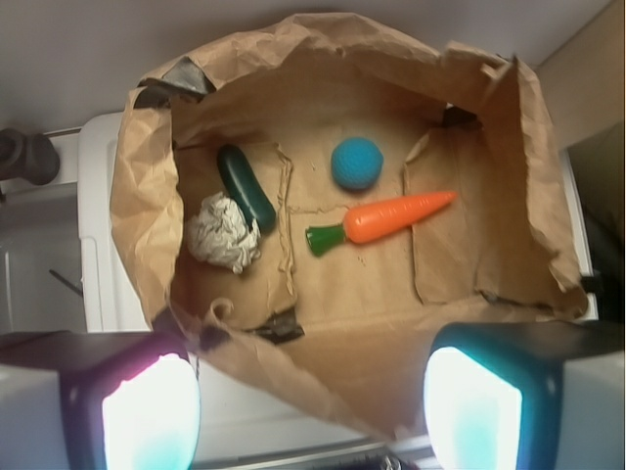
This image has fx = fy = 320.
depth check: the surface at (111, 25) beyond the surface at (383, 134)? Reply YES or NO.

NO.

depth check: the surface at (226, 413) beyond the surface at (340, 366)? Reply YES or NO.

YES.

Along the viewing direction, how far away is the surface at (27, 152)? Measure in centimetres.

I'd estimate 26.4 cm.

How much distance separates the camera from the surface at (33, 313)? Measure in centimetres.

About 27.5 cm from the camera.

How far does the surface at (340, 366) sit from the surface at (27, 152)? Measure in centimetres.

The distance is about 31.5 cm.

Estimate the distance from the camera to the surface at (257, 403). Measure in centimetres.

Maybe 26.1 cm.

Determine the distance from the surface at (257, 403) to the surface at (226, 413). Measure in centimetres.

Around 2.7 cm, point to point.

